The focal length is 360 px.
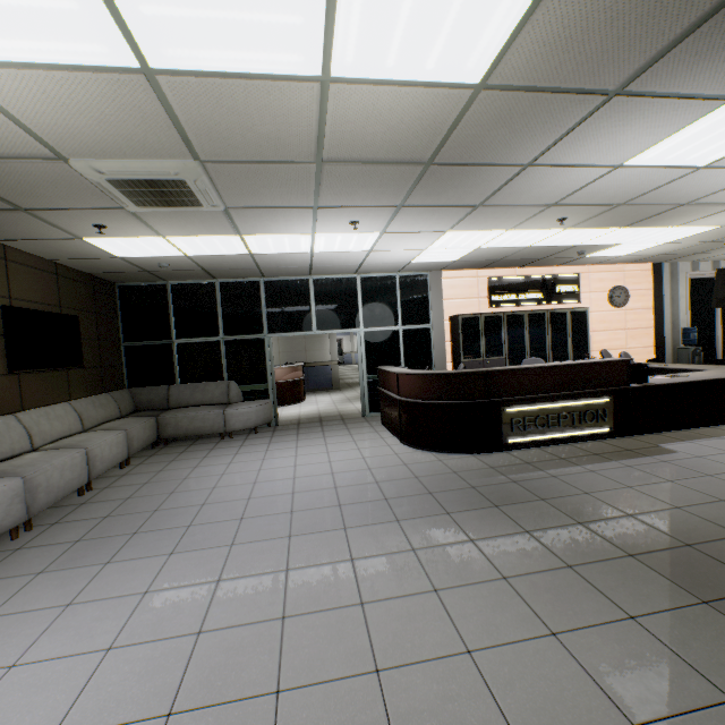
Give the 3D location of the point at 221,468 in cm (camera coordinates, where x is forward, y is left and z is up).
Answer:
(535, 208, -156)

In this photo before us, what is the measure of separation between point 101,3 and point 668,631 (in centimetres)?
422

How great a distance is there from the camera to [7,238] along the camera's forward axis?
4.50 meters

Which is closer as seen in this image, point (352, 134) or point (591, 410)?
point (352, 134)

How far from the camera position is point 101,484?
197 inches

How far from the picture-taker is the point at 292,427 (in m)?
7.81

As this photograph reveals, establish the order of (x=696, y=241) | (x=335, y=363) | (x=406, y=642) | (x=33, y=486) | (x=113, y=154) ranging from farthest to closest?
(x=335, y=363) → (x=696, y=241) → (x=33, y=486) → (x=113, y=154) → (x=406, y=642)

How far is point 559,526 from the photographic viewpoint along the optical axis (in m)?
3.13

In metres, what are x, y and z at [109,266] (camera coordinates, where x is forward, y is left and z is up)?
(6.17, 4.31, 1.63)

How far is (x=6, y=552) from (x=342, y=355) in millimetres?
29002

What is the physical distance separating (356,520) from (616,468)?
10.6ft

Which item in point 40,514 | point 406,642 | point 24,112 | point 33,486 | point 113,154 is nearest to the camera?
point 406,642

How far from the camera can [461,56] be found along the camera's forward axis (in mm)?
2084

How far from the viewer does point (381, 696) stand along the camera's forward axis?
1.73 meters

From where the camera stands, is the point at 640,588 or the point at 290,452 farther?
the point at 290,452

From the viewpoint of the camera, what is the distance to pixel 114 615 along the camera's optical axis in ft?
7.87

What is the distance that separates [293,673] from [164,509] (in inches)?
112

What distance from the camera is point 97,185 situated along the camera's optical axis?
10.6 ft

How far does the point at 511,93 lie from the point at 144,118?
8.11 ft

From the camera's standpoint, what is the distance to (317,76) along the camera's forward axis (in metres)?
2.18

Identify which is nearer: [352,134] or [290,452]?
[352,134]

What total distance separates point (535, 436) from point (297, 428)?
4.58 metres

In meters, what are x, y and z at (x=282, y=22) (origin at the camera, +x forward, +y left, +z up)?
(1.79, 0.39, 1.68)
